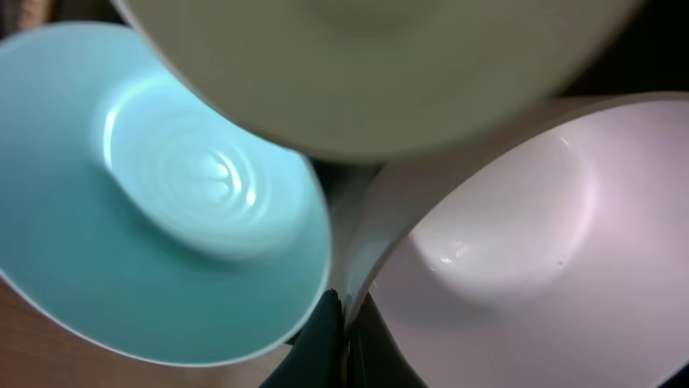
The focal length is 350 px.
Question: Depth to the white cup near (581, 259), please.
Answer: It's about 14.2 centimeters away.

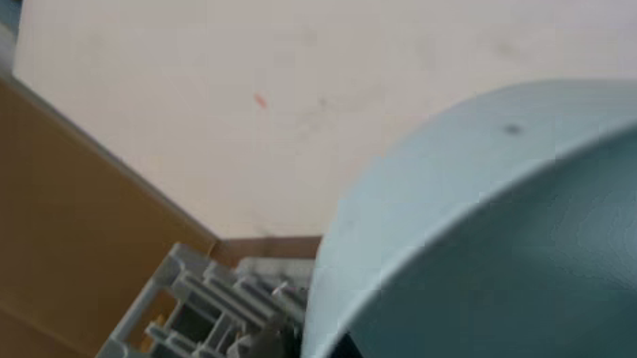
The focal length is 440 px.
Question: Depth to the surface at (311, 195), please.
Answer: It's about 40.3 centimeters away.

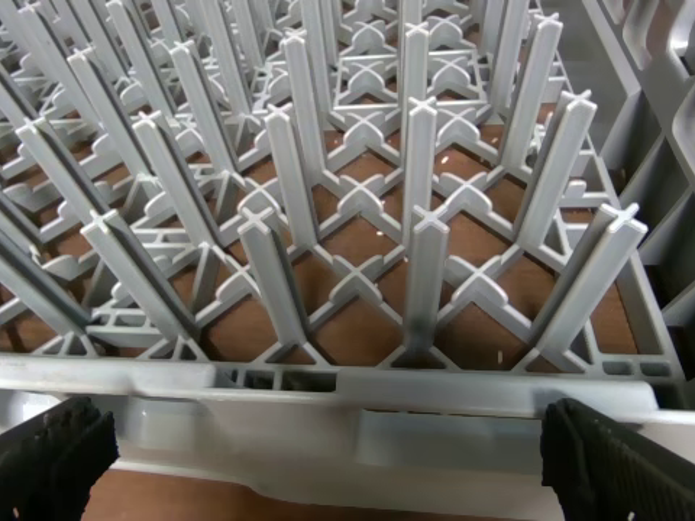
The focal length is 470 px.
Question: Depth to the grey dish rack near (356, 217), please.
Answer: It's about 25.2 centimeters away.

